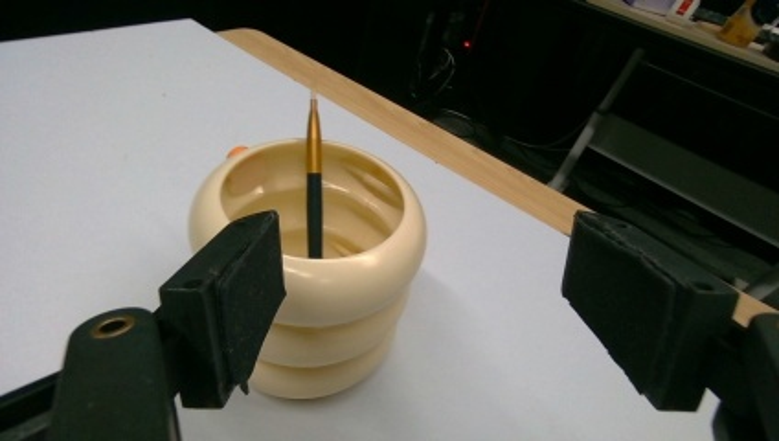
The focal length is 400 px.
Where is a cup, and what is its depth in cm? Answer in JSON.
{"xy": [327, 340], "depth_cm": 16.8}
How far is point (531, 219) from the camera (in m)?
0.361
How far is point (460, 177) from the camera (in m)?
0.388
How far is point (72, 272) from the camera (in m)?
0.234
